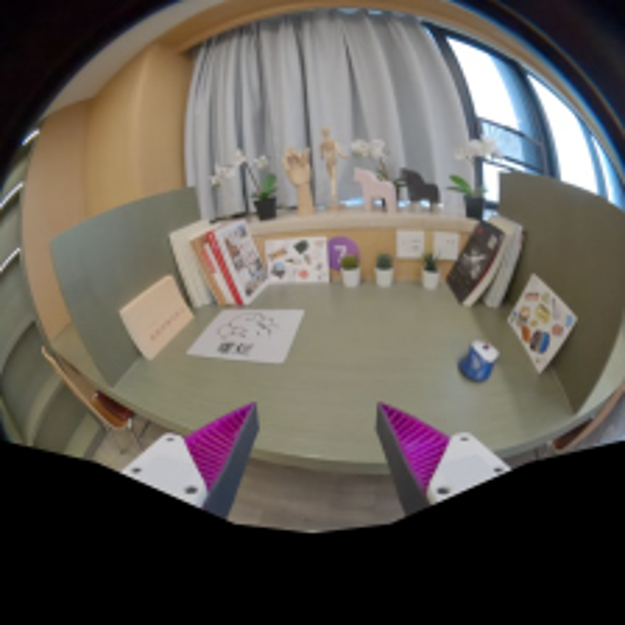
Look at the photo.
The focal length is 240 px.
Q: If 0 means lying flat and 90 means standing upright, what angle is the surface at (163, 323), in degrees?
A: 76
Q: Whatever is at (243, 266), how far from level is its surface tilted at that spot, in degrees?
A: 77
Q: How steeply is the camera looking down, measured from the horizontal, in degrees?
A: 31
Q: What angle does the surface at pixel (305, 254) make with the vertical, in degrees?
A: 9
